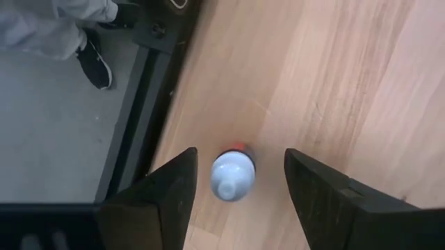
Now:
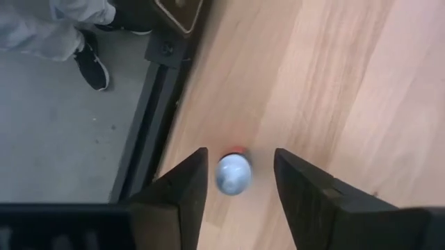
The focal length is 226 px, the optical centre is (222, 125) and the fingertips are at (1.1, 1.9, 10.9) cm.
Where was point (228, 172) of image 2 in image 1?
[225, 173]
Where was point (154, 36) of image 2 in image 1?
[143, 16]
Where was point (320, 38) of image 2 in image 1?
[336, 14]
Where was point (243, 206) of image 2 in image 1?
[245, 214]
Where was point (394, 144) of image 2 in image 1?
[426, 142]
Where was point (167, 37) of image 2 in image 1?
[159, 16]
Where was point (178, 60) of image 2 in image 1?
[171, 43]
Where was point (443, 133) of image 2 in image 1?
out of view
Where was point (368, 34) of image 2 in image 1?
[395, 8]
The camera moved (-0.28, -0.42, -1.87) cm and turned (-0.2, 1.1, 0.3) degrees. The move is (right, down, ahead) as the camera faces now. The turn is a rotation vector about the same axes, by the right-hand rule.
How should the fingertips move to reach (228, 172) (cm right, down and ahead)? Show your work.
Match in image 1: (225, 173)
Lens distortion: small
With the camera's turn undone = (225, 173) rotated by (0.2, -1.1, -0.3) degrees = (221, 172)
Shift in x = 221 - 228 = -7 px, too small to triangulate
Estimated depth ≈ 10.5 cm
Right of the camera = (x - centre x) * depth / focal length = (228 - 222) * 10.5 / 226 = 0.3 cm
Down from the camera = (y - centre y) * depth / focal length = (172 - 125) * 10.5 / 226 = 2.2 cm
From the fingertips = (right, down, depth) - fingertips = (0.3, 2.2, 10.5) - (1.1, 1.9, 10.9) = (-0.8, 0.3, -0.4) cm
Would the fingertips close on that exact spot? yes
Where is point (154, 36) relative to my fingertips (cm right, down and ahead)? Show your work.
Match in image 1: (143, 16)
Lens distortion: small
With the camera's turn undone = (143, 16) rotated by (0.2, -1.1, -0.3) degrees = (137, 15)
Shift in y = 15 - 36 = -21 px
Pixels from centre = 15 - 125 = -110 px
Depth = (focal length * move down - pixels from centre * move ahead) / shift = (226 * (-0.42) - (-110) * (-1.87)) / (-21) = (-94.92 - 205.7) / (-21) = -300.62 / (-21) = 14.3 cm
Right of the camera = (x - centre x) * depth / focal length = (154 - 222) * 14.3 / 226 = -4.3 cm
Down from the camera = (y - centre y) * depth / focal length = (36 - 125) * 14.3 / 226 = -5.6 cm
From the fingertips = (right, down, depth) - fingertips = (-4.3, -5.6, 14.3) - (1.1, 1.9, 10.9) = (-5.4, -7.5, 3.4) cm
Would the fingertips close on that exact spot? no
